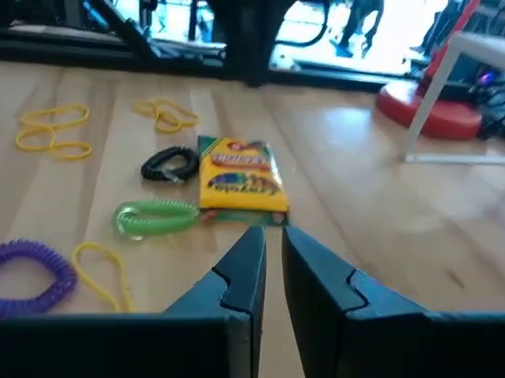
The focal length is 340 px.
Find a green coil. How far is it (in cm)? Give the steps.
Position in the image: (157, 216)
Opposite edges: (113, 221), (197, 215)
Size in pixels = sqrt((197 - 113)^2 + (221 - 215)^2) = 84 px
Physical size ≈ 5.8 cm
Depth = focal length * physical size / size in pixels = 340 * 5.8 / 84 = 23.5 cm
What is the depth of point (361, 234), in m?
0.273
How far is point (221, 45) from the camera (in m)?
0.508
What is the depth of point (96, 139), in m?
0.320
